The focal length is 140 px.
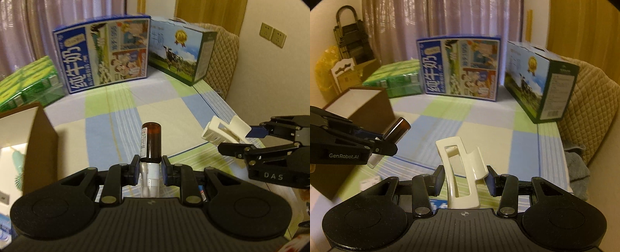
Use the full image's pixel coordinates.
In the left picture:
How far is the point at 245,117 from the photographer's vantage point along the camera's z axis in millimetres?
855

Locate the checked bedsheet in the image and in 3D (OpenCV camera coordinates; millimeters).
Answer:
(174, 114), at (63, -21, 392)

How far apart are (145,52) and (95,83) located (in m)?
0.192

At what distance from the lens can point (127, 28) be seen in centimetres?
34.2

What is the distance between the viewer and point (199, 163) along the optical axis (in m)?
0.298

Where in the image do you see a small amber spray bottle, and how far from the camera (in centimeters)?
(151, 142), 14.9 centimeters

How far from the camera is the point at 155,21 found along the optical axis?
1.389 feet

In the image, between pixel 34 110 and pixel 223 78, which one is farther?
pixel 223 78

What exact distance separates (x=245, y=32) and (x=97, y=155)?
1.004 metres

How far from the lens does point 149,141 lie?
0.150 meters

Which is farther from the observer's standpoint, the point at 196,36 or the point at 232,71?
the point at 232,71

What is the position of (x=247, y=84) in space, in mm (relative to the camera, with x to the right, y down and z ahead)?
(625, -244, 762)

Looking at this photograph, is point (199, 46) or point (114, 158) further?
point (199, 46)

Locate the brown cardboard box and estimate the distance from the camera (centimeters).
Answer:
[38, 135], 20.7 centimeters

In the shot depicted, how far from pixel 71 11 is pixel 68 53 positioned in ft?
3.234

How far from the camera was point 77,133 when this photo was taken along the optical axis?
32.8 cm

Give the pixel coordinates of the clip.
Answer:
[224, 130]

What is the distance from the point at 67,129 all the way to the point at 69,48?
22.3 centimetres

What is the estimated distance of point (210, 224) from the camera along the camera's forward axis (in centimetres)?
4.2

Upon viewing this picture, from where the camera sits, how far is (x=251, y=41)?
61.4 cm

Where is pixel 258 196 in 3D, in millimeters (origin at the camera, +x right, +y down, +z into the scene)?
(54, 37, 50)
